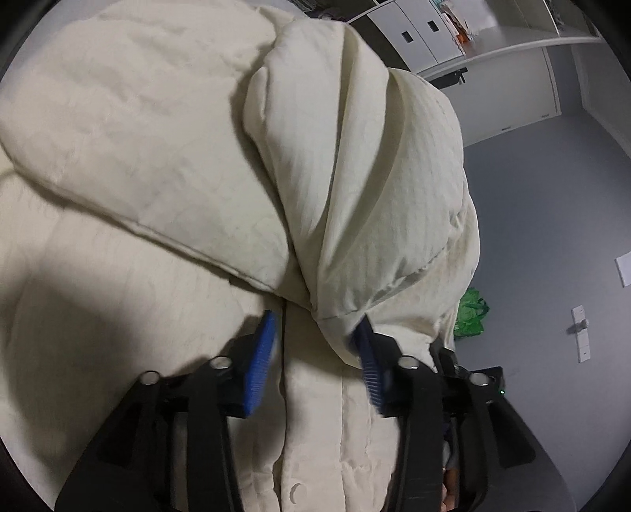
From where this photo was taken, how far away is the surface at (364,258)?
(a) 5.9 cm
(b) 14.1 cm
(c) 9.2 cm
c
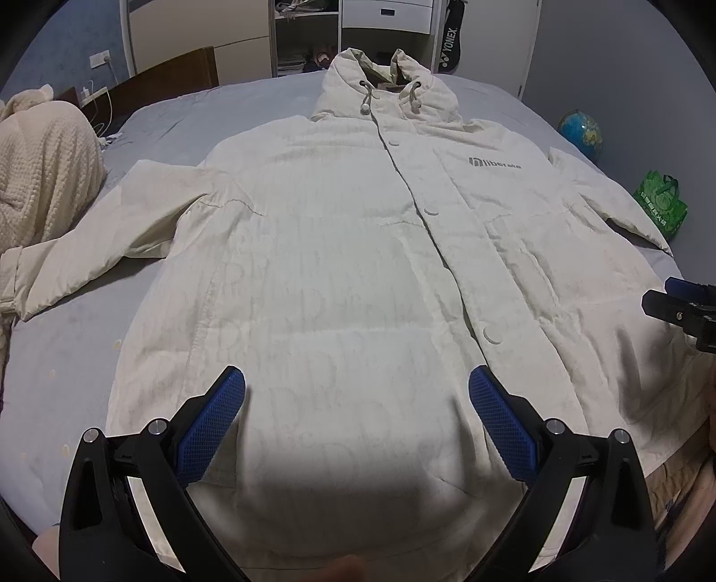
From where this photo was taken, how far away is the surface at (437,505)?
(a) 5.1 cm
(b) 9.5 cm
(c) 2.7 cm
b
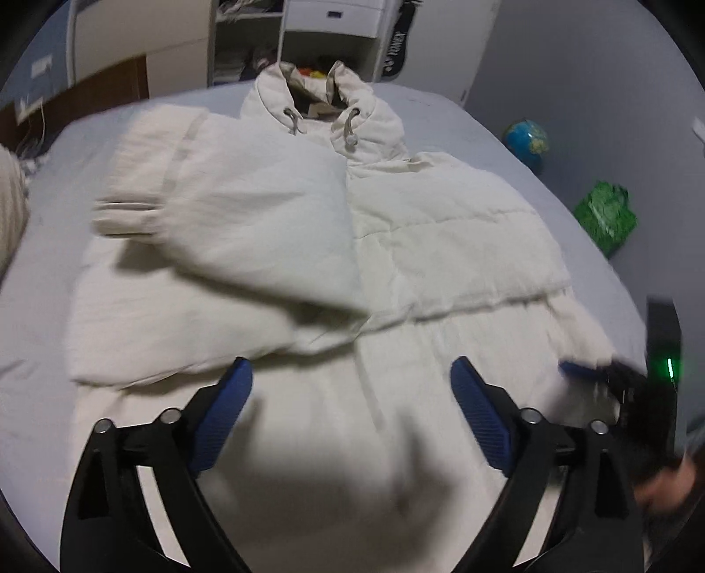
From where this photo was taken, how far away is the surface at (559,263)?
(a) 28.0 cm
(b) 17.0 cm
a
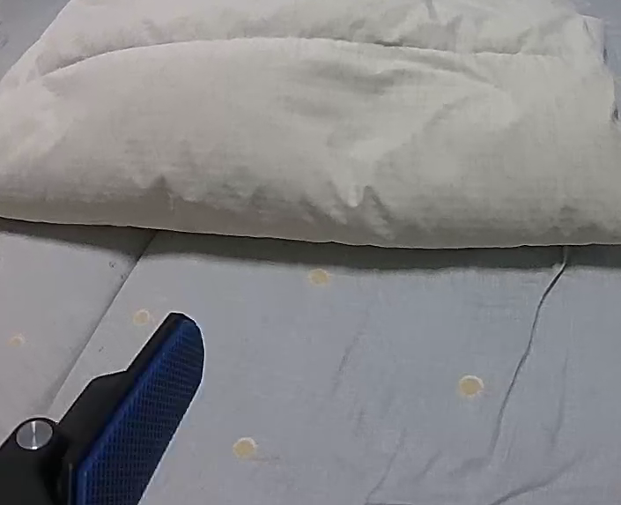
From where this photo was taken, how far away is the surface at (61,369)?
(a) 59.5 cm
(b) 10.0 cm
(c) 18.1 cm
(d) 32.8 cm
d
